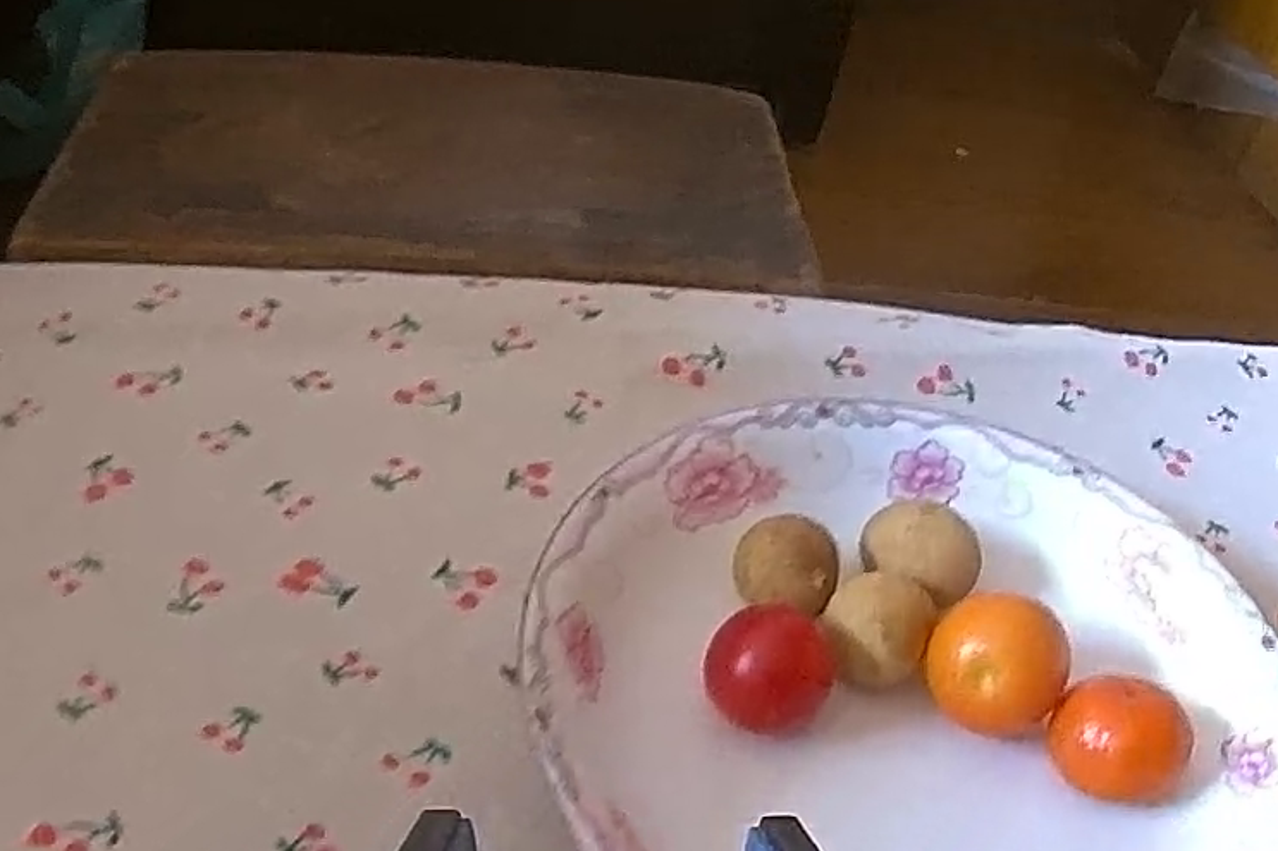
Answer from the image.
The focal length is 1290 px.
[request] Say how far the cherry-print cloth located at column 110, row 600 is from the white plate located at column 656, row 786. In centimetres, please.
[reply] 13.5
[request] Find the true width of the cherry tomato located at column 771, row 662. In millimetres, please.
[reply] 28
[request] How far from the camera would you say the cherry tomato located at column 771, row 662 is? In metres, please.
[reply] 0.273
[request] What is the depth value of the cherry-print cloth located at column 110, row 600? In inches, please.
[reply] 11.4
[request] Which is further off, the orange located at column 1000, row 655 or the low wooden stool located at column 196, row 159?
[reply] low wooden stool
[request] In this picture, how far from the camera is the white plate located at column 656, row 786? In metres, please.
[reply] 0.264
